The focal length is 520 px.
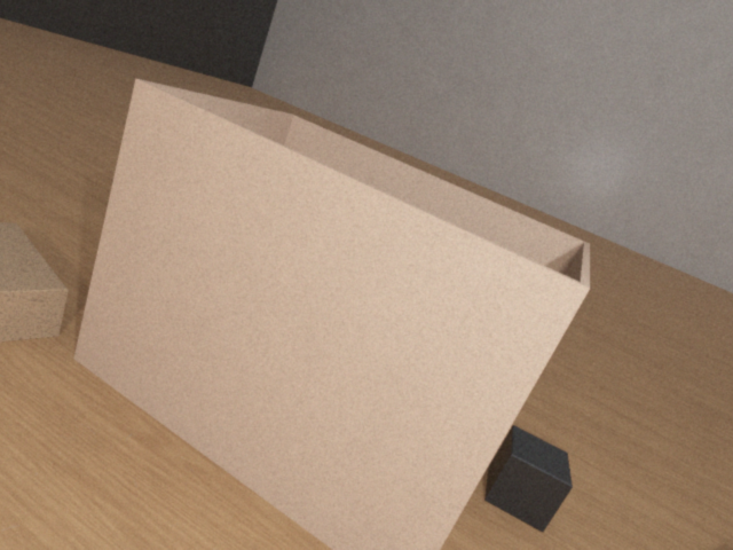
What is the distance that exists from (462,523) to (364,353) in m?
0.192

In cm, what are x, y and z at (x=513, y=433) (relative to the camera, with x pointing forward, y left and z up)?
(45.5, -12.6, -13.6)

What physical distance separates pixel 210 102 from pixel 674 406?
2.703 ft

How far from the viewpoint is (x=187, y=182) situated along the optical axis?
0.331m

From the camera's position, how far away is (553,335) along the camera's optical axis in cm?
26.0

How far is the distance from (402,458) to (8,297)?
30.6cm

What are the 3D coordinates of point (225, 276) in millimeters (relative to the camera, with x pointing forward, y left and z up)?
(332, 91, -1)

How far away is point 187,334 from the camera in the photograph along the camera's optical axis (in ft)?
1.153

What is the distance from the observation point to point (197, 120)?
1.052 ft

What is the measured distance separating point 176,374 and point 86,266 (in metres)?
0.253

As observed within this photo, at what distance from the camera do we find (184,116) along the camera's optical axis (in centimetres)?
32.4

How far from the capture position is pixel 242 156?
312 mm

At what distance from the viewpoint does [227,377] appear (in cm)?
34.4

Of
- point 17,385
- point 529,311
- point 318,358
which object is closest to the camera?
point 529,311

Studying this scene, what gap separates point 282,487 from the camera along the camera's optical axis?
0.341 m

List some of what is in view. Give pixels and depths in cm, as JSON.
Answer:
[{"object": "cube", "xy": [528, 478], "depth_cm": 42.3}]

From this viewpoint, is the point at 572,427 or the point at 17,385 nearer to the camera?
the point at 17,385

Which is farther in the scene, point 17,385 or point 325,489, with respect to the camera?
point 17,385
